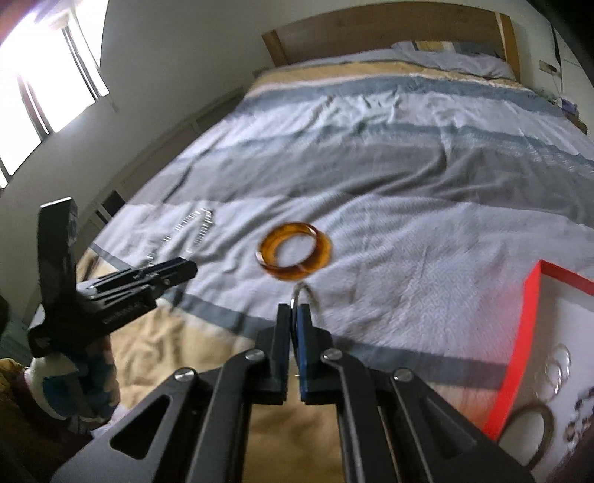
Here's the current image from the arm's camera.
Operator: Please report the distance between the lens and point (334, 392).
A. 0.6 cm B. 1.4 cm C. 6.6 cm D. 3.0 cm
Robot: C. 6.6 cm
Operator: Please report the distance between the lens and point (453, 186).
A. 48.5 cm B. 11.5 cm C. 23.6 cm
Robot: C. 23.6 cm
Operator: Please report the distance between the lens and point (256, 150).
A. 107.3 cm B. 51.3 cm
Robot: B. 51.3 cm
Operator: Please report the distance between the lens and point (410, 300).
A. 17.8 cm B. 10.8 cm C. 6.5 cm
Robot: A. 17.8 cm
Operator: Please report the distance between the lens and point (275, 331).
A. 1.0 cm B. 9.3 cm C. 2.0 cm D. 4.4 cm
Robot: B. 9.3 cm
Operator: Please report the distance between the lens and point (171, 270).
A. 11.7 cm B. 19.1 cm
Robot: B. 19.1 cm
